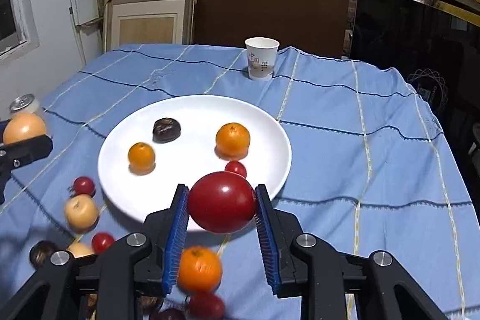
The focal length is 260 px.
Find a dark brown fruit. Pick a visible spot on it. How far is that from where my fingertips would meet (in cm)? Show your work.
Where the fingertips would meet: at (224, 197), depth ~ 12.9 cm
Dark brown fruit: at (166, 130), depth ~ 37.6 cm
Forward = object depth - fingertip depth = 37.6 - 12.9 = 24.7 cm
Right of the fingertips ~ -8.3 cm
Down from the fingertips ~ -3.1 cm
Distance = sqrt(forward**2 + right**2 + down**2) = sqrt(24.7**2 + (-8.3)**2 + (-3.1)**2) = 26.2 cm
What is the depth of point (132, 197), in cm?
29.5
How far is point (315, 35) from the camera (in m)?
1.228
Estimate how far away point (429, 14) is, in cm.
86.7
